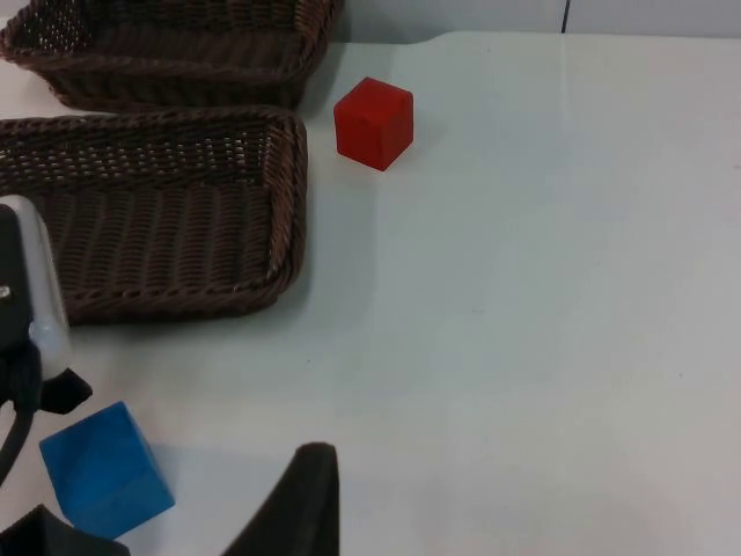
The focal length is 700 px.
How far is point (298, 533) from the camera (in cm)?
8.2
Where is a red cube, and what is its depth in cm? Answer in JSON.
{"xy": [373, 122], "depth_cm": 55.9}
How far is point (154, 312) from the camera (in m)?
0.474
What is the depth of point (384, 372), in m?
0.462
